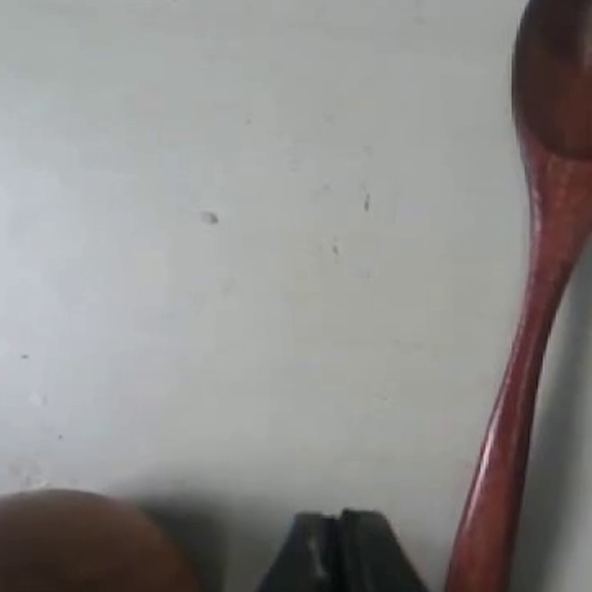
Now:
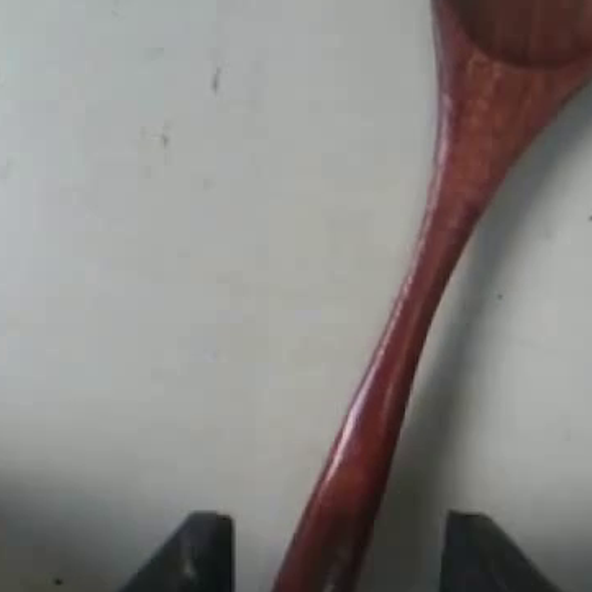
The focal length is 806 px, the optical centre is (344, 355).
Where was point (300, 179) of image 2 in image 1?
[435, 262]
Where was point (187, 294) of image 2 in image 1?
[361, 355]
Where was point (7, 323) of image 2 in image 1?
[238, 391]
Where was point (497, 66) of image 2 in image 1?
[569, 163]
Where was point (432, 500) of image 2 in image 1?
[564, 493]
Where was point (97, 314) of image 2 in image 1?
[299, 376]
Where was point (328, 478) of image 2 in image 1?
[479, 479]
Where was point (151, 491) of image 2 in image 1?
[349, 503]
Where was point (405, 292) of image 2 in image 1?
[521, 334]
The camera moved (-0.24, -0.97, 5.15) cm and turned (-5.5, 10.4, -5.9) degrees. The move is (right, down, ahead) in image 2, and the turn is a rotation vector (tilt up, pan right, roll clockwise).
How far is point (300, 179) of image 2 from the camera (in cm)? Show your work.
Match in image 1: (435, 262)
Lens distortion: small
Corrected for the turn = (435, 262) rotated by (5.5, -10.4, 5.9) degrees = (302, 186)
Parallax in y = 186 - 179 = 7 px, too small to triangulate
Depth by eye ≈ 14.7 cm
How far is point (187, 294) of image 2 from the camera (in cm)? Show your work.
Match in image 1: (361, 355)
Lens distortion: small
Corrected for the turn = (361, 355) rotated by (5.5, -10.4, 5.9) degrees = (217, 271)
Parallax in x = 217 - 187 = 30 px
Pixels from centre = 217 - 344 = -127 px
Depth = (focal length * move right - pixels from centre * move ahead) / parallax = (806 * (-0.24) - (-127) * 5.15) / 30 = (-193.44 - (-654.05)) / 30 = 460.61 / 30 = 15.4 cm
